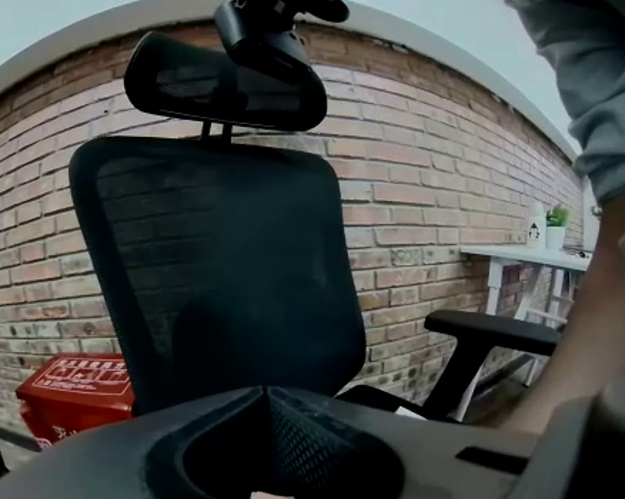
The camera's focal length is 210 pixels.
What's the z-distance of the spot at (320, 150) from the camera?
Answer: ~58.8 cm
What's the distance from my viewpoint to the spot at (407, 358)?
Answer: ~70.0 cm
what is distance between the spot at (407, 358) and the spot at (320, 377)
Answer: ~46.0 cm
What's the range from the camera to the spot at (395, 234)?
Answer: ~66.4 cm
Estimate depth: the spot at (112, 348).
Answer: ~39.6 cm
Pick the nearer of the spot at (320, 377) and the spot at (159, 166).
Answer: the spot at (159, 166)
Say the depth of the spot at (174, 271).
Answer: ~28.3 cm
